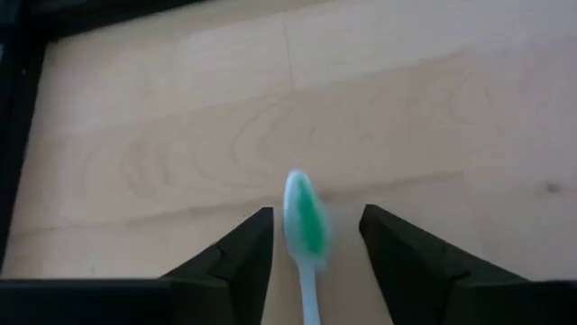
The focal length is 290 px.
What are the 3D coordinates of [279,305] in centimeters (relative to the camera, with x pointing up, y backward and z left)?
(-4.3, -8.9, 0.3)

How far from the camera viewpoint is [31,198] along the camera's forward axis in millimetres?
122

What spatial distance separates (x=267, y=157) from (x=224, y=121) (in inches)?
0.83

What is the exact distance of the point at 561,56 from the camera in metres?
0.09

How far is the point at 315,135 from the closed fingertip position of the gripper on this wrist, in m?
0.03

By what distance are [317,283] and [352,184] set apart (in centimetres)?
3.1

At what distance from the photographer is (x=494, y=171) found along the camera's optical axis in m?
0.08

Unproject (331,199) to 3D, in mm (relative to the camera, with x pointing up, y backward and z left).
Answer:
(-10, -88, -12)

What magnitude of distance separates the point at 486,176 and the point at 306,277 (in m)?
0.06

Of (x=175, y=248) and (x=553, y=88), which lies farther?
(x=175, y=248)

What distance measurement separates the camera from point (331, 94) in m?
0.09

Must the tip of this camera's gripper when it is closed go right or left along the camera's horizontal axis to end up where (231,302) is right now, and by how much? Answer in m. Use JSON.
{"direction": "left", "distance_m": 0.022}

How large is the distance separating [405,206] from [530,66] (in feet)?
0.17

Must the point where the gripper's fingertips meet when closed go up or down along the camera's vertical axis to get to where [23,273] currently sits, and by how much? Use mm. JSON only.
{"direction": "down", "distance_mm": 24}

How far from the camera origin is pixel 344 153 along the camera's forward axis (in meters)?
0.09

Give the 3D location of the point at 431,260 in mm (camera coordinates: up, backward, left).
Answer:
(-22, -66, -32)

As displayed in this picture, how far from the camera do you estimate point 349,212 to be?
0.09 meters

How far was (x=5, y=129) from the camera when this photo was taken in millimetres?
126

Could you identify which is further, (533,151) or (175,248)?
(175,248)

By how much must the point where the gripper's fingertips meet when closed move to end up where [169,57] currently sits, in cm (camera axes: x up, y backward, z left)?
(6.3, -0.9, 6.0)

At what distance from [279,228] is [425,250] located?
4.2 cm

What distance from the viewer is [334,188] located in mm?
88

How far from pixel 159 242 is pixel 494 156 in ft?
0.36

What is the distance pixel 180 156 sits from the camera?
103mm
